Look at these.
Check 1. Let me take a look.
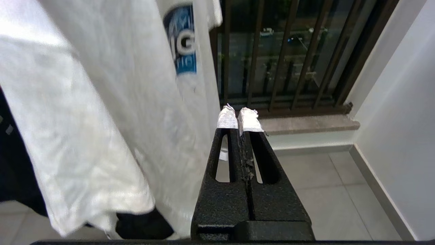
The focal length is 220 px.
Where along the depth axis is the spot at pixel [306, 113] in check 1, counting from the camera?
approximately 120 cm
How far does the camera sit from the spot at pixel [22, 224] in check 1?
approximately 111 cm
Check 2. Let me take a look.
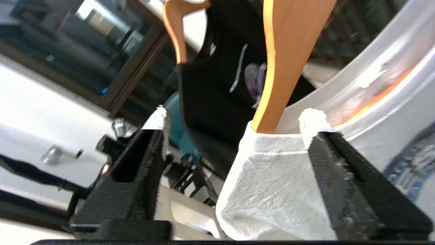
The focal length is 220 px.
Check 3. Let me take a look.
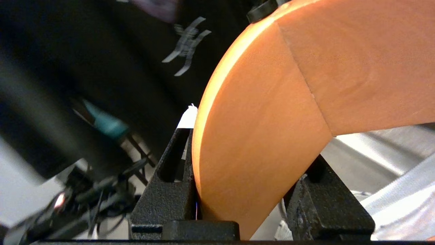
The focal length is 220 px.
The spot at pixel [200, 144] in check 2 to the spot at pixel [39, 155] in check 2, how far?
approximately 137 cm
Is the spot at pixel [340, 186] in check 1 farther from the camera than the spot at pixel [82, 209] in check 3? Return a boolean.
true
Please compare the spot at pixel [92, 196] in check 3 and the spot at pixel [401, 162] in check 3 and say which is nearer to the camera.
the spot at pixel [92, 196] in check 3
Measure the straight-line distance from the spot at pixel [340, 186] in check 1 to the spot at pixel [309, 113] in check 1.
approximately 44 cm
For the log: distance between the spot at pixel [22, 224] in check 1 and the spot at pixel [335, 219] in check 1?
approximately 158 cm
